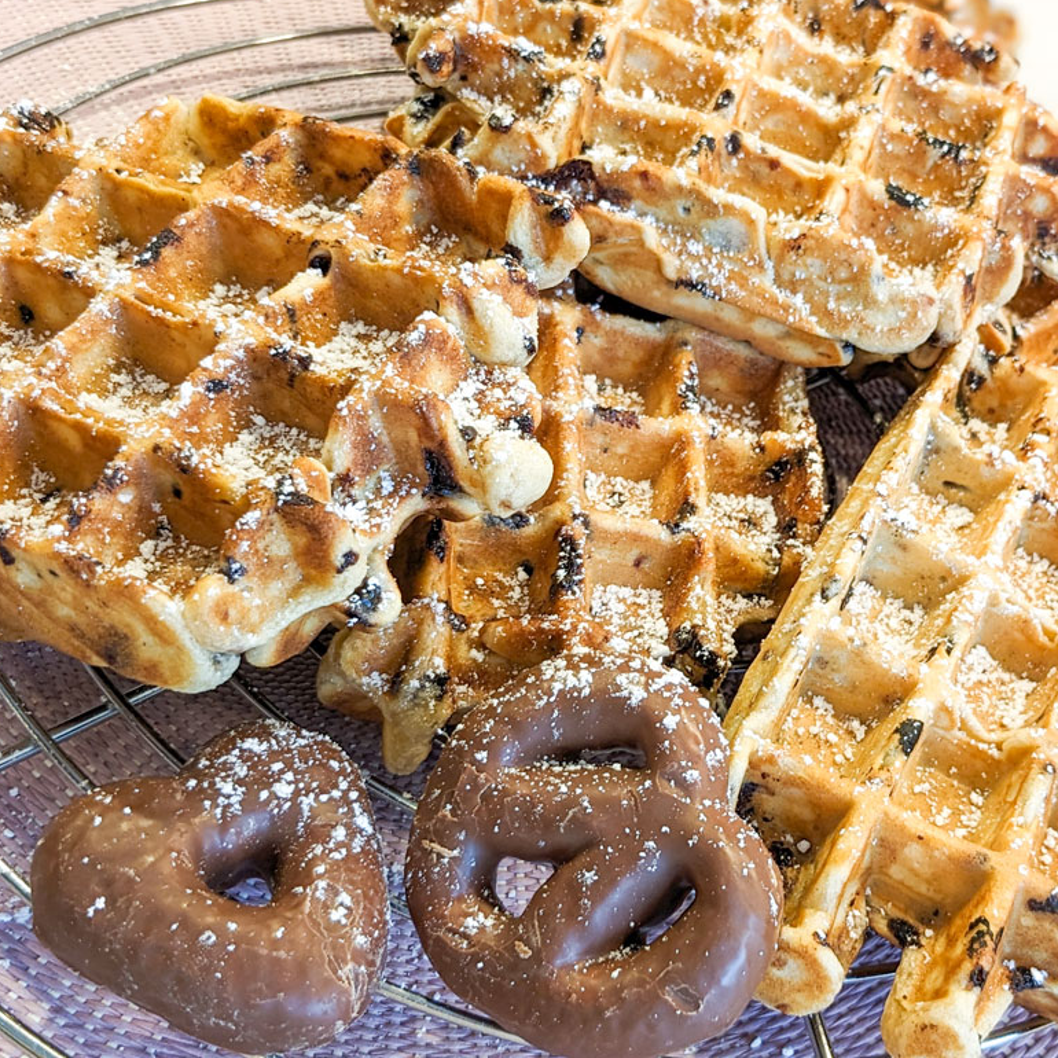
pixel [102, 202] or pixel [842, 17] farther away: pixel [842, 17]
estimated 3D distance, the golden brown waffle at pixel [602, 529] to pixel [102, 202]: 0.11 metres
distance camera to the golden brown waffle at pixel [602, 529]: 0.28 metres
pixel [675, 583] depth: 0.29 metres
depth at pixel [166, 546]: 0.25 metres
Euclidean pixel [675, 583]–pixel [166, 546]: 0.09 metres
